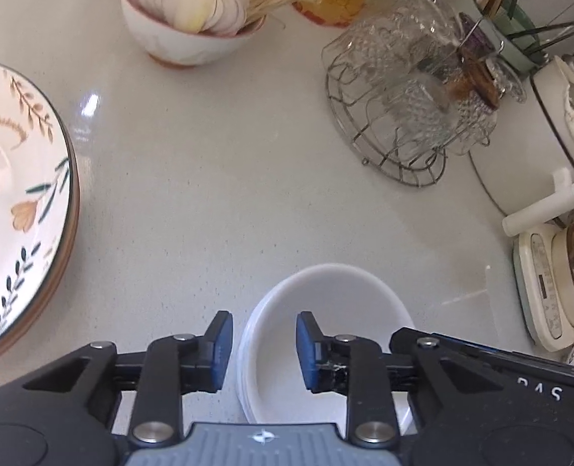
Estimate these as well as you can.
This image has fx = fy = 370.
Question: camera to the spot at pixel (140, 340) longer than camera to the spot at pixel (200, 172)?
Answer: no

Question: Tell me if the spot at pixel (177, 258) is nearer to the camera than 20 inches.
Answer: yes

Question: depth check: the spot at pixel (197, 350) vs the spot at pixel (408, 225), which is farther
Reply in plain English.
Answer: From the camera's viewpoint, the farther of the spot at pixel (197, 350) and the spot at pixel (408, 225) is the spot at pixel (408, 225).

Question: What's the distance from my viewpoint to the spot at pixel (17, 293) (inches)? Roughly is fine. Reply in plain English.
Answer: From where the picture was taken, the spot at pixel (17, 293) is about 6 inches away.

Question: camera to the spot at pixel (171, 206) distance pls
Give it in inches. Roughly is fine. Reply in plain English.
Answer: The z-distance from the camera to the spot at pixel (171, 206) is 10 inches.

